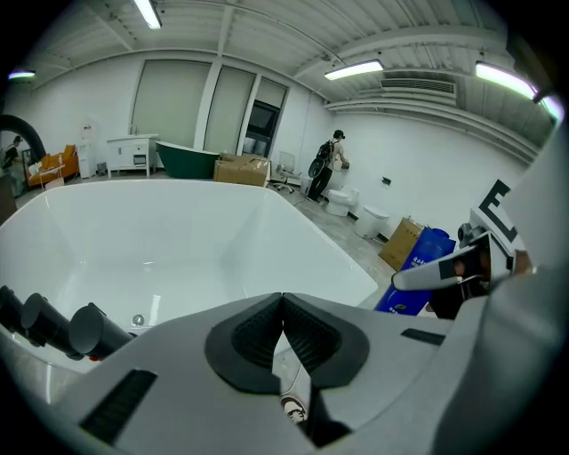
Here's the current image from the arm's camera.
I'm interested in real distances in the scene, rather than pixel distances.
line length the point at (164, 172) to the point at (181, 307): 308.6 cm.
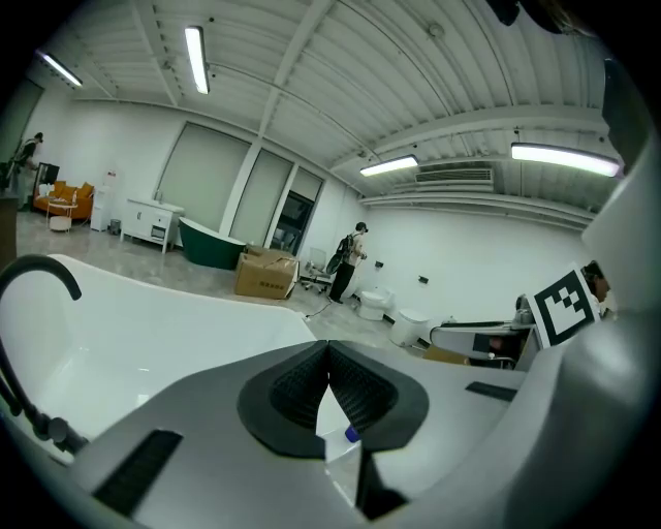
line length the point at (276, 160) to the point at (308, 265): 244.3 cm.
